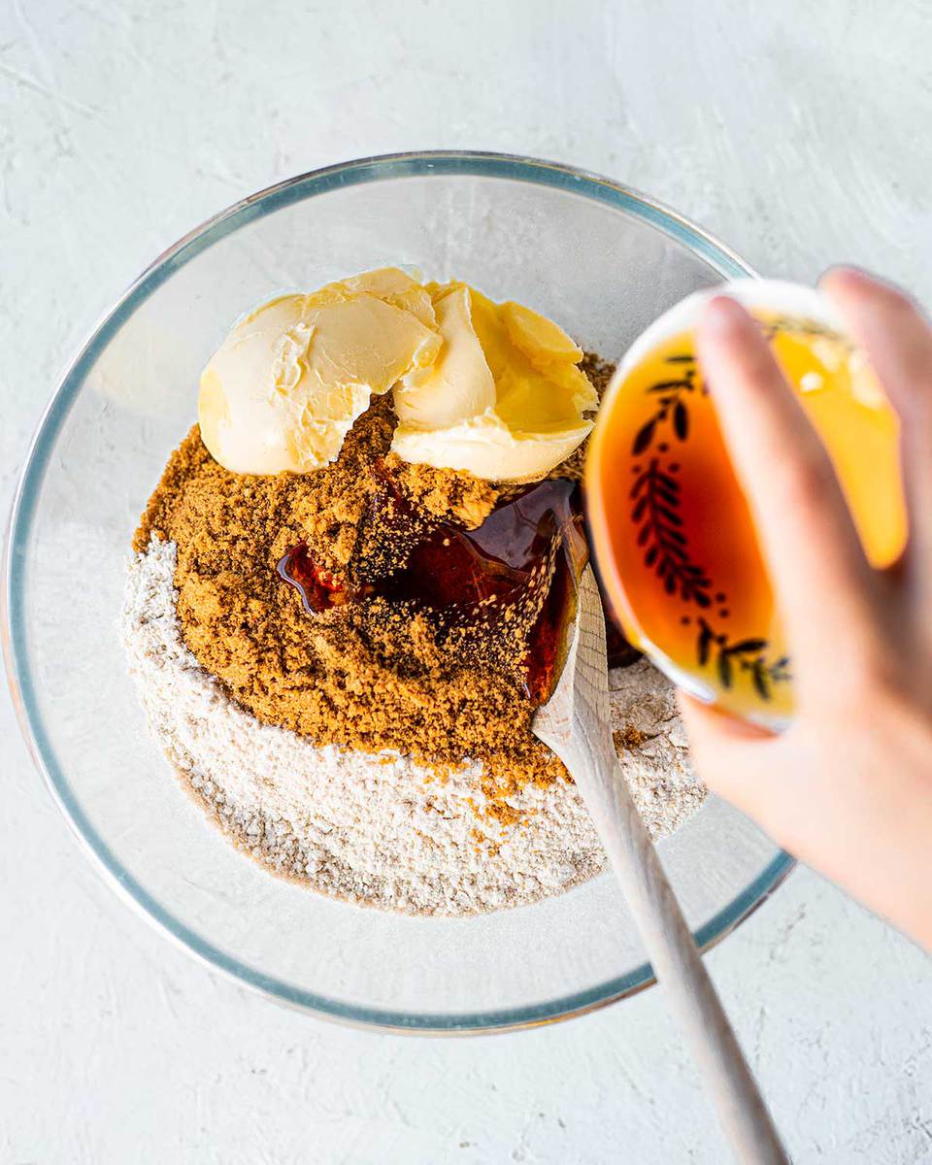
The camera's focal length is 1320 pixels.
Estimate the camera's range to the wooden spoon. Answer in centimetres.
35.8 centimetres
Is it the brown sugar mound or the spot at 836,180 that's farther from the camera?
the spot at 836,180
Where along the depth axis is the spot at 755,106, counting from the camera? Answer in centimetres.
48.4 centimetres
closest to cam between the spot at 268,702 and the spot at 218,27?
the spot at 268,702
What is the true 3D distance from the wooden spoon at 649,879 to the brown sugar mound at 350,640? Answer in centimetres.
11.0 centimetres
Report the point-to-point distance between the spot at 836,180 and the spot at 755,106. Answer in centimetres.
4.0 centimetres
